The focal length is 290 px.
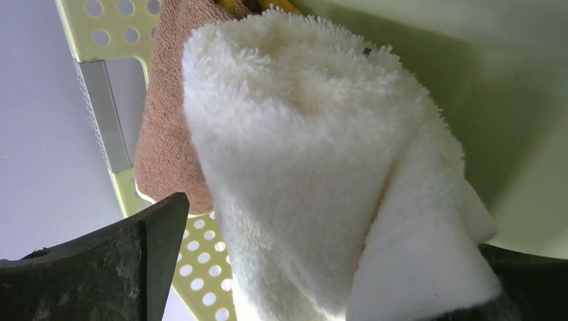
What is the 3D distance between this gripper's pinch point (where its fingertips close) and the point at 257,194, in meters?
0.062

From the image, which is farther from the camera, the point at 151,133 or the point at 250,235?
the point at 151,133

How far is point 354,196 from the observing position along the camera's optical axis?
7.9cm

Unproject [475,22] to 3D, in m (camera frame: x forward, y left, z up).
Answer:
(0.092, -0.061, 0.045)

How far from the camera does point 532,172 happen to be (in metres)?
0.101

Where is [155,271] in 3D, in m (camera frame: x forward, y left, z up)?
(0.110, 0.050, -0.041)

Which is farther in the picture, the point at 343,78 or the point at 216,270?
the point at 216,270

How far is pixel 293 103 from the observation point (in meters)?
0.082

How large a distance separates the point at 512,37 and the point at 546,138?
0.114ft

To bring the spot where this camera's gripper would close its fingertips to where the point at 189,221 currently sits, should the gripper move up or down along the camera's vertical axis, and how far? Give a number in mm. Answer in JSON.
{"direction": "down", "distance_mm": 32}

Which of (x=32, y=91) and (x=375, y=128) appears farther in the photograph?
(x=32, y=91)

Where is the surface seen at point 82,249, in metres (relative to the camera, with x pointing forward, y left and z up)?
(0.077, 0.054, -0.023)

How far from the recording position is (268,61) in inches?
3.34

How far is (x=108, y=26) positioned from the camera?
0.495 feet

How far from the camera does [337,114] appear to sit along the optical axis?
0.256 ft

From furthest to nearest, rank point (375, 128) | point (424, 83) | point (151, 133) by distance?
point (151, 133) → point (424, 83) → point (375, 128)

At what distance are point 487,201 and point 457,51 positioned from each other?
0.060 m

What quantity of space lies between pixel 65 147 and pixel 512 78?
25.5cm

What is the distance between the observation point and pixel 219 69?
86mm

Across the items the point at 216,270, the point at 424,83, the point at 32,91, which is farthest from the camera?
the point at 216,270

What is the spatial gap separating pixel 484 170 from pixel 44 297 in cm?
13.8

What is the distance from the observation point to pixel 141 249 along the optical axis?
3.92 inches

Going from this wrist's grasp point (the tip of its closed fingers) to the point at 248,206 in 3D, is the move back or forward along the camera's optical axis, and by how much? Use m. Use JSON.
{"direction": "back", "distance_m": 0.059}

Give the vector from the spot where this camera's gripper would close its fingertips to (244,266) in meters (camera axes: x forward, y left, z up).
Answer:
(-0.053, 0.007, -0.016)

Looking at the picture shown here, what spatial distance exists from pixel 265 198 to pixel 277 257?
0.064ft

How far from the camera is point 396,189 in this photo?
73 millimetres

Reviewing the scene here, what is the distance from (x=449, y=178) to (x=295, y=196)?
0.040 m
